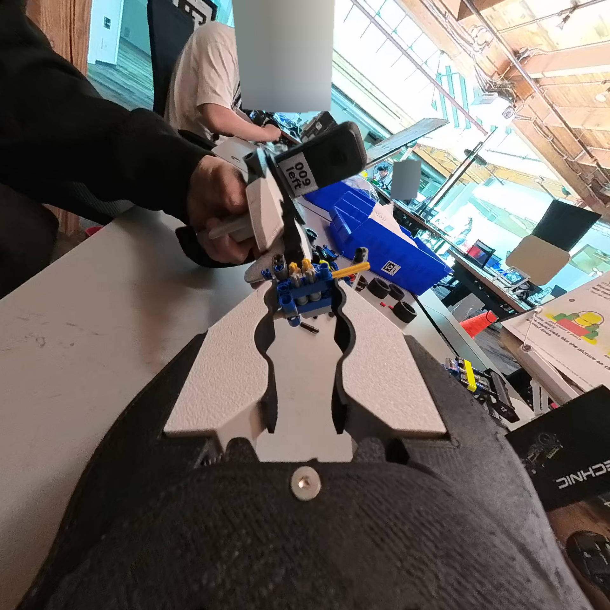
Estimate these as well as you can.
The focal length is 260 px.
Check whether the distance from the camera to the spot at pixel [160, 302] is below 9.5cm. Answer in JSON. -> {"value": false}
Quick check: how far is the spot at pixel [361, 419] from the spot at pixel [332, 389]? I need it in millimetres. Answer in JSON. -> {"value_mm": 191}
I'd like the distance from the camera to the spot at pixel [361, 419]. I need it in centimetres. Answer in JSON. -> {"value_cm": 6.9}
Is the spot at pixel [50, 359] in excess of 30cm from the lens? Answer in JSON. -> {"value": false}
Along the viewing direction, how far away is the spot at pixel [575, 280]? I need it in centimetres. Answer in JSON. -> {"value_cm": 408.6}
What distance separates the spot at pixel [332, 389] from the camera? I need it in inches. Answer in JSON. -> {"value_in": 9.9}
